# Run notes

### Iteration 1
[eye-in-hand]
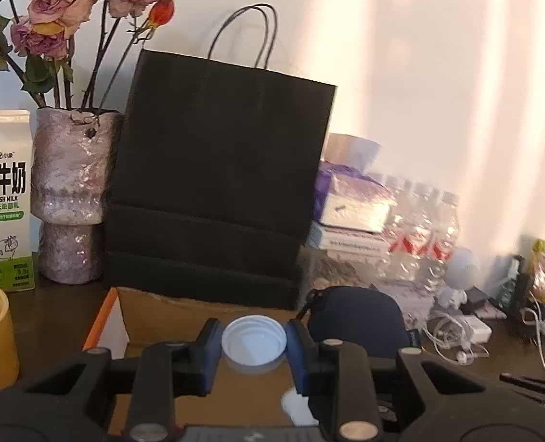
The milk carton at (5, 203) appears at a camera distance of 13.8 inches.
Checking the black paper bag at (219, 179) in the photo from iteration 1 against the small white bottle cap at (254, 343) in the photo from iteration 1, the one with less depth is the small white bottle cap.

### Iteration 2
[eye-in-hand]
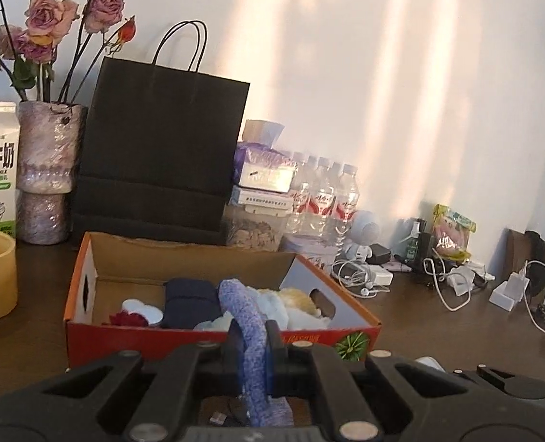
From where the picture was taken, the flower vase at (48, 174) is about 19.4 inches away.
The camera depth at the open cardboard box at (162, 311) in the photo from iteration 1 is 14.0 inches.
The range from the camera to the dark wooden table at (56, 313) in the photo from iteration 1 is 14.8 inches.
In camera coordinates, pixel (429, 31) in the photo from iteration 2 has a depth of 31.8 inches.
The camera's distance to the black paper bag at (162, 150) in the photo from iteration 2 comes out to 22.2 inches.
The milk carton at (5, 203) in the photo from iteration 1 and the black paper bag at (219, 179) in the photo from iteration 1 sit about 10.9 inches from each other.
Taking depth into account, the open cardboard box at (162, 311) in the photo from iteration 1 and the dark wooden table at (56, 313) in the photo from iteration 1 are 6.1 inches apart.
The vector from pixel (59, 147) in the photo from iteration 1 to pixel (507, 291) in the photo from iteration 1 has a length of 35.3 inches.
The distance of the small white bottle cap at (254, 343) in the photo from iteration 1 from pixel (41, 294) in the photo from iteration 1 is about 16.3 inches.
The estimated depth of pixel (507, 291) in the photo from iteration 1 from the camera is 27.0 inches.
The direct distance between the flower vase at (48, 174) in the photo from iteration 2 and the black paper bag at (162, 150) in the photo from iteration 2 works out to 7.6 inches.
